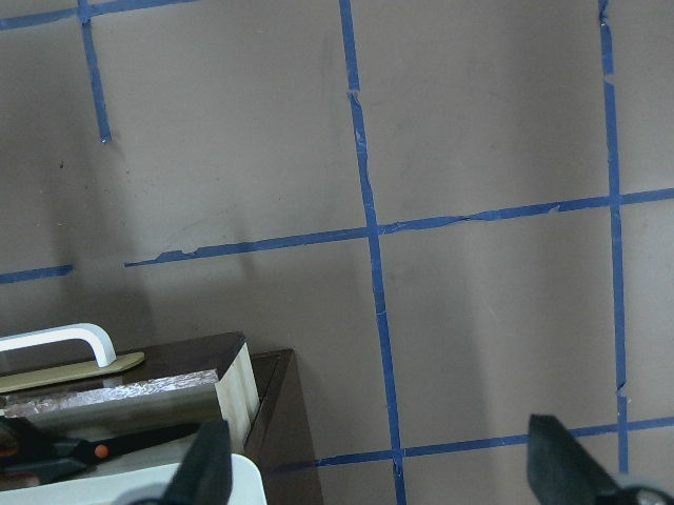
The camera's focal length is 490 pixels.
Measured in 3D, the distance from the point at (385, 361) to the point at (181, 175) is 27.6 centimeters.
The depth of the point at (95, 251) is 48.9 centimeters.
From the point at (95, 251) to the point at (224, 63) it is 22.5 centimeters.
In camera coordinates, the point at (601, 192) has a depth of 47.5 centimeters.
